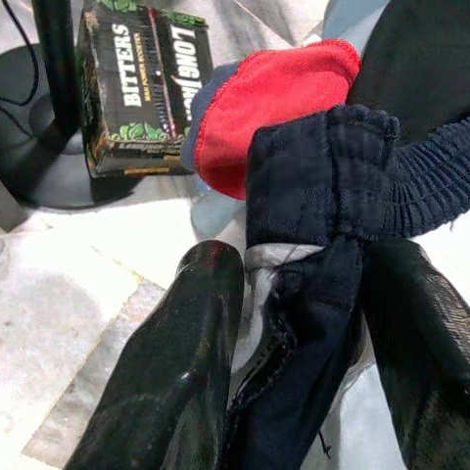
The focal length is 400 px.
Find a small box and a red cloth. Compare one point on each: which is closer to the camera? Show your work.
Small box: pixel (144, 58), depth ≈ 59.8 cm
Red cloth: pixel (276, 87), depth ≈ 15.1 cm
Compare the depths: 15.1 < 59.8
Closer: red cloth
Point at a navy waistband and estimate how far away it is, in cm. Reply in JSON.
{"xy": [329, 175], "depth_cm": 9.5}
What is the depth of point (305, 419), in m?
0.088
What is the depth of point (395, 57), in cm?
15.8
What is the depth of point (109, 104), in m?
0.556
